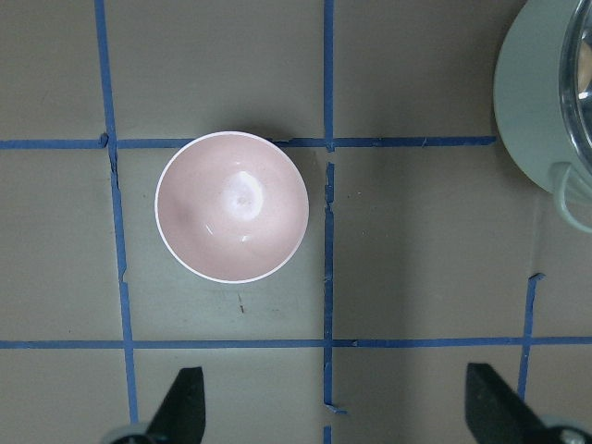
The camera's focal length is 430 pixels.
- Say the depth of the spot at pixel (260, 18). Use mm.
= 444
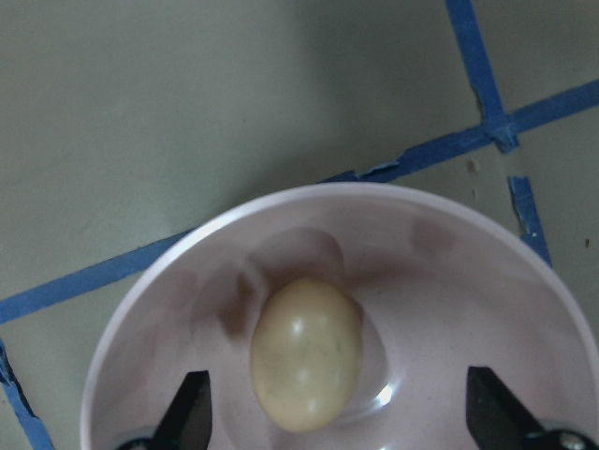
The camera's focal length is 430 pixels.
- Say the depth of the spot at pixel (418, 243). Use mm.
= 148
